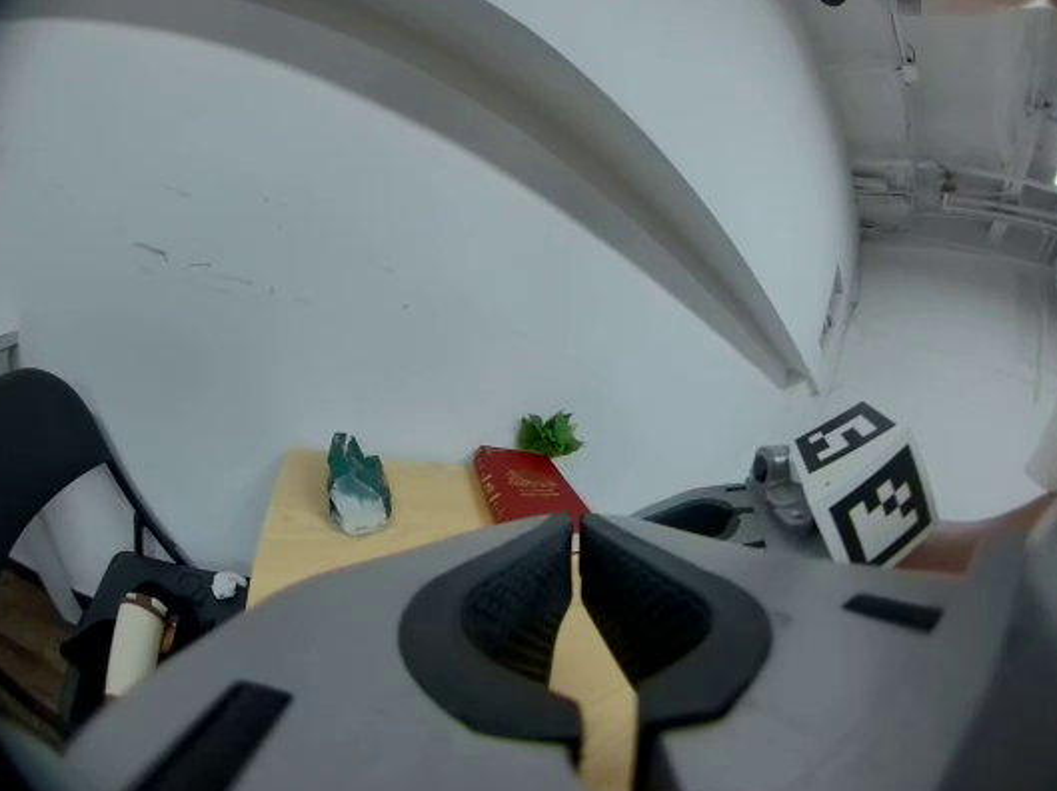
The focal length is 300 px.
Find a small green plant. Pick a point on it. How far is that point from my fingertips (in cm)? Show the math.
Where the fingertips would meet: at (595, 502), depth ≈ 11.0 cm
Small green plant: at (550, 438), depth ≈ 71.2 cm
Ahead = object depth - fingertip depth = 71.2 - 11.0 = 60.2 cm
Right of the fingertips ≈ -6.6 cm
Down from the fingertips ≈ 12.6 cm
Distance = sqrt(ahead^2 + right^2 + down^2) = sqrt(60.2^2 + (-6.6)^2 + 12.6^2) = 61.9 cm
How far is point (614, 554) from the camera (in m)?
0.08
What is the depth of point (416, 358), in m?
0.52
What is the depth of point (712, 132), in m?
0.58
